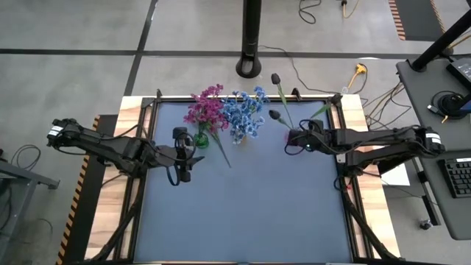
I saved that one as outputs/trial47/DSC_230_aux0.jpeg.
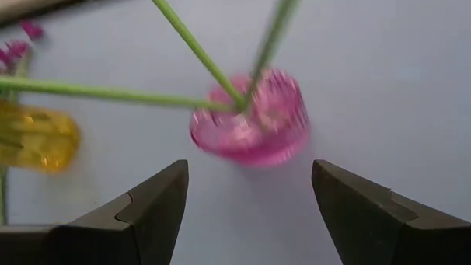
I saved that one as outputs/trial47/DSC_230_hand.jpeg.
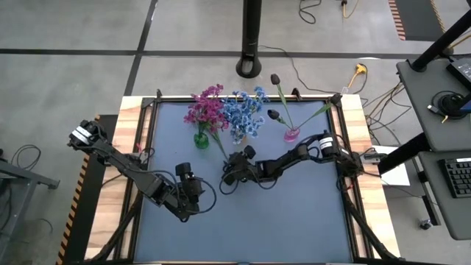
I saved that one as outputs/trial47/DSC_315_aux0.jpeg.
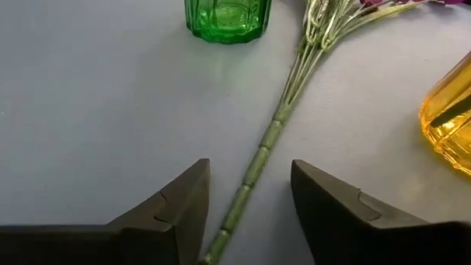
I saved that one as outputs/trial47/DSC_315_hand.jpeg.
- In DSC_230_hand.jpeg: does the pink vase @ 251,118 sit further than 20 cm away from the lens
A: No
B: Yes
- A
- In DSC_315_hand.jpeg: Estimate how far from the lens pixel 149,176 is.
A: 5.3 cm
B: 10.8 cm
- B
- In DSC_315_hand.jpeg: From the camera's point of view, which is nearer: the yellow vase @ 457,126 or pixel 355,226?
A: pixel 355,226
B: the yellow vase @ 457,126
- A
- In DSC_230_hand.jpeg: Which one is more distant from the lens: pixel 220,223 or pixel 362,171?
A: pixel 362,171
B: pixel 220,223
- B
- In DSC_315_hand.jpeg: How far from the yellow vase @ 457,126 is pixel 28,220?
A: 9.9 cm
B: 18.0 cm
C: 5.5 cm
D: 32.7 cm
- B
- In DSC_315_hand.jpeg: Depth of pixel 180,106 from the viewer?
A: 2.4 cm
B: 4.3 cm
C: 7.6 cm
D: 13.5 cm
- D
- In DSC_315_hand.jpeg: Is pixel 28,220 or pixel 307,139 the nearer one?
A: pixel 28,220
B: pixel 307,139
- A
